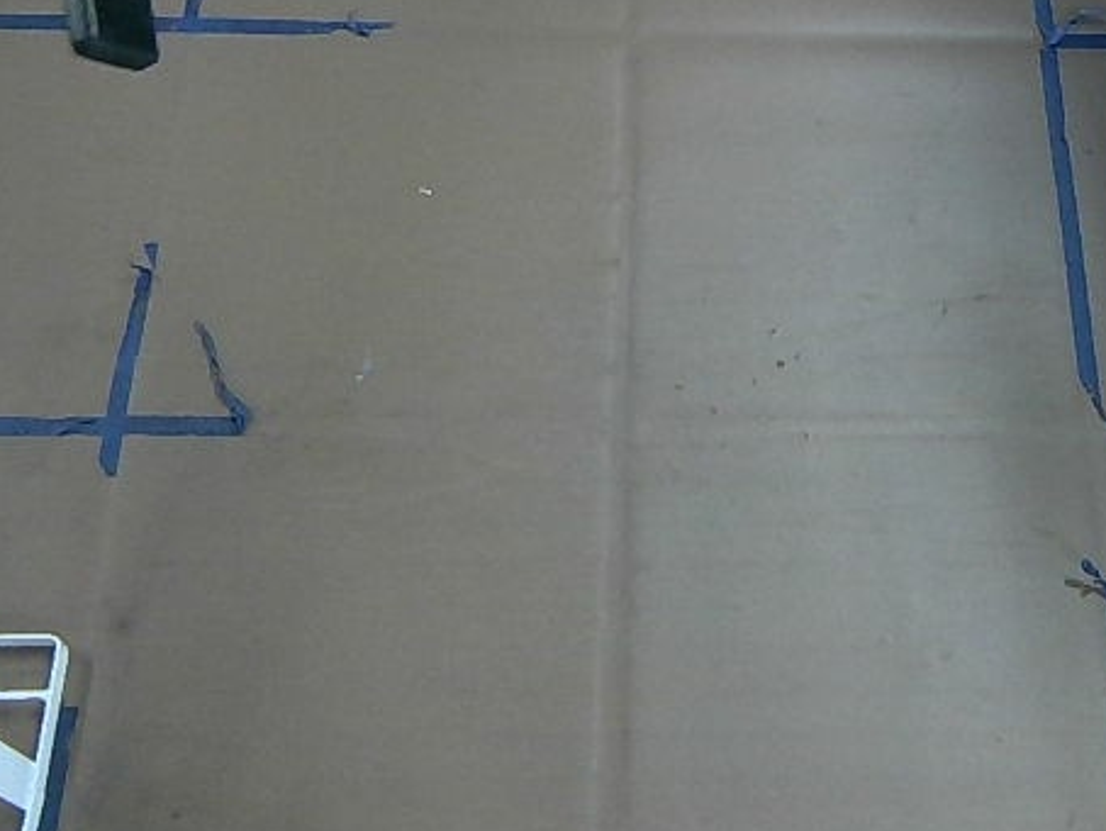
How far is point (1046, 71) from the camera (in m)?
0.98
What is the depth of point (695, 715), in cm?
78.5
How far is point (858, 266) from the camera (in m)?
0.91
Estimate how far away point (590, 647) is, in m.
0.80
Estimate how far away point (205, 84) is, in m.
0.94
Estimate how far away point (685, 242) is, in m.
0.90
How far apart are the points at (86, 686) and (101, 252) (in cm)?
22.8
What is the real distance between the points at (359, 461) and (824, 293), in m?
0.25
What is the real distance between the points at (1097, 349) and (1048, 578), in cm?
12.9
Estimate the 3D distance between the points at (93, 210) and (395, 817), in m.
0.36
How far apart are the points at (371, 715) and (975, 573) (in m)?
0.29
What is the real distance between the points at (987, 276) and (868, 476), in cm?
13.3
